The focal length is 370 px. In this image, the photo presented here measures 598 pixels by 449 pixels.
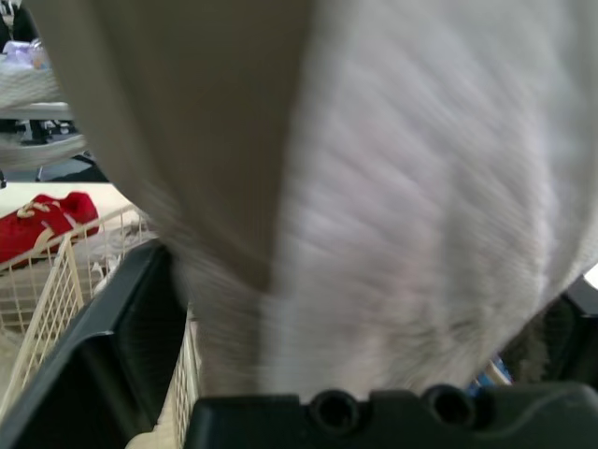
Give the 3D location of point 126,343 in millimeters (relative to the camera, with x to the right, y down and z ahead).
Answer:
(-29, 20, 61)

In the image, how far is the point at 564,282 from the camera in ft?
0.227

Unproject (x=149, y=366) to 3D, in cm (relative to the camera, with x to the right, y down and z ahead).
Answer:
(-2.8, 2.7, 6.9)

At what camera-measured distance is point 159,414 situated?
71 mm

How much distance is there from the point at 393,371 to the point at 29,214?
50.8 centimetres

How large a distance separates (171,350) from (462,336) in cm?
6.0

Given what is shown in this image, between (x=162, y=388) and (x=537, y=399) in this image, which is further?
(x=162, y=388)

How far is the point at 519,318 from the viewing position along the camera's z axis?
0.071 m

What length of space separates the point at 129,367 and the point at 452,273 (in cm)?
6.1

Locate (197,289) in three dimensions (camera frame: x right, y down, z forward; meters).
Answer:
(-0.020, 0.013, 0.073)

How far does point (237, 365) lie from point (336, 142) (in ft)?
0.157

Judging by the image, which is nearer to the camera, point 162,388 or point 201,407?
point 201,407

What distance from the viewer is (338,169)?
0.210 ft

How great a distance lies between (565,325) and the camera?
0.065m

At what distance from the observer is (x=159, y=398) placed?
0.233 ft

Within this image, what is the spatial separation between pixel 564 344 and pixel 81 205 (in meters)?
0.540

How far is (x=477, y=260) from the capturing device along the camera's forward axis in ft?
0.224

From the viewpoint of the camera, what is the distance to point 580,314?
63 mm

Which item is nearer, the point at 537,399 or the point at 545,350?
the point at 537,399

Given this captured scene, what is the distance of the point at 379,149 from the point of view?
0.209ft

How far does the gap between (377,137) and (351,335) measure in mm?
38
